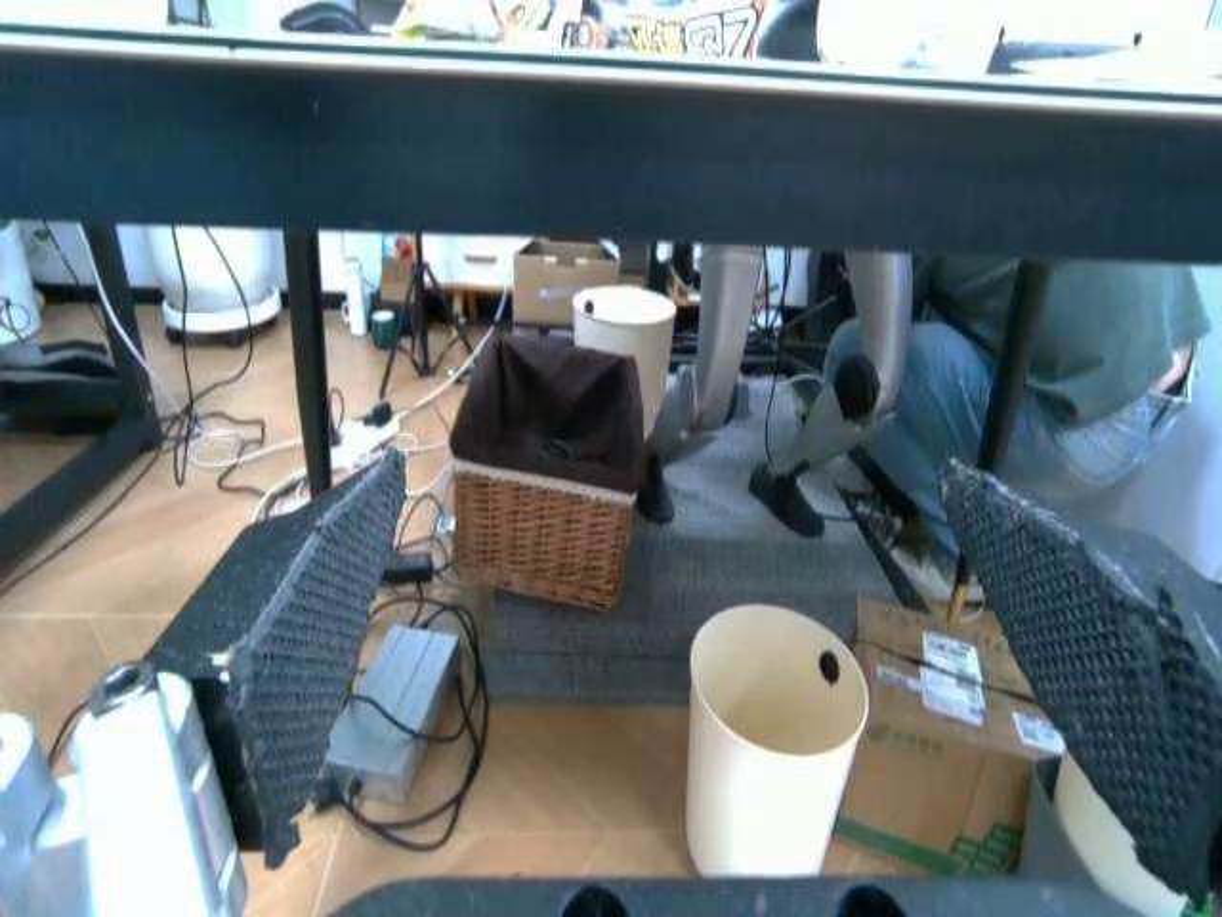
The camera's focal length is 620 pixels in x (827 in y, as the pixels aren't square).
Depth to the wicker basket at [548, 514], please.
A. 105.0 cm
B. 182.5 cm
A

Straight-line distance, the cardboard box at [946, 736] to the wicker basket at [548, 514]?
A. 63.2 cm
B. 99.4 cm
A

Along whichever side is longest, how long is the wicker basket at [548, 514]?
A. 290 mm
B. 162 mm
A

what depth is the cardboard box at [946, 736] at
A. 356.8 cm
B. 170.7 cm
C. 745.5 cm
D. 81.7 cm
D

